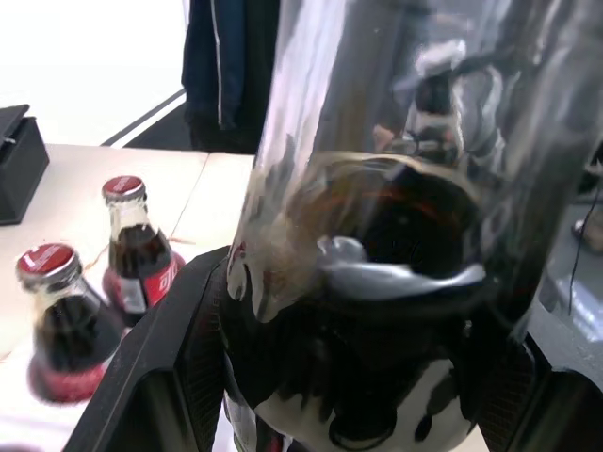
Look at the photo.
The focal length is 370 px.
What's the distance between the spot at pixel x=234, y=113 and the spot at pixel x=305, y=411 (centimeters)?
79.7 centimetres
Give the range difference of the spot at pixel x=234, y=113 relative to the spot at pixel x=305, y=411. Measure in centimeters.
73.4 centimetres
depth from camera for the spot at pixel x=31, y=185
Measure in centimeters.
56.4 centimetres
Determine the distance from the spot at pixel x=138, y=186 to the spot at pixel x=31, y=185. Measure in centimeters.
42.2 centimetres
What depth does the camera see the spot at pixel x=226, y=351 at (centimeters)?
6.9 centimetres
